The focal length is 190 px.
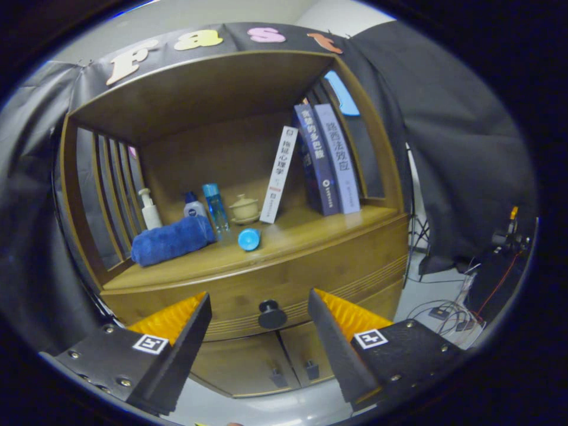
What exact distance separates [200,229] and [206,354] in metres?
0.273

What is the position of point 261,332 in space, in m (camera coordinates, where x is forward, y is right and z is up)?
(0.242, -0.029, -0.210)

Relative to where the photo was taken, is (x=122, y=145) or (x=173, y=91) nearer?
(x=173, y=91)

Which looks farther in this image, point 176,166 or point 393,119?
point 393,119

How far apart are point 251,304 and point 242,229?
23.5cm

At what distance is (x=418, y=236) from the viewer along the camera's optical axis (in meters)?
1.033

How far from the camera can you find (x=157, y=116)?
357 millimetres

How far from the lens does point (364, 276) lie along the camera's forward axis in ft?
0.926

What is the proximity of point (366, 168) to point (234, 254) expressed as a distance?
2.281 feet

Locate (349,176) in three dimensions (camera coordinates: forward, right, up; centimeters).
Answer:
(35.0, 12.7, 8.1)

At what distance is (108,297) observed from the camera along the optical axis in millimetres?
181

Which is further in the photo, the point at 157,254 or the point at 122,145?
the point at 122,145

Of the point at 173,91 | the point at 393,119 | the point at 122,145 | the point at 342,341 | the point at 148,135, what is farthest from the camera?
the point at 393,119

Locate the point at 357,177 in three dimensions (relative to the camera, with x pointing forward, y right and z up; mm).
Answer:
(392, 160, 87)

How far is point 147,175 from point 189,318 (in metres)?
0.596

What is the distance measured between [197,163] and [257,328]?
534 mm

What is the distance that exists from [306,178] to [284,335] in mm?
416

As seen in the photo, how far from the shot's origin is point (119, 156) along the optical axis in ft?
1.162

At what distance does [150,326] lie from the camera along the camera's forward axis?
70 millimetres

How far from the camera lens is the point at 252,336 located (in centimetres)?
23.6

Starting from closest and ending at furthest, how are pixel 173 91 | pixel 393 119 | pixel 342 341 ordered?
1. pixel 342 341
2. pixel 173 91
3. pixel 393 119

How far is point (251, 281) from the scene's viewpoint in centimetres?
23.1

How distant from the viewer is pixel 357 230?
0.281m
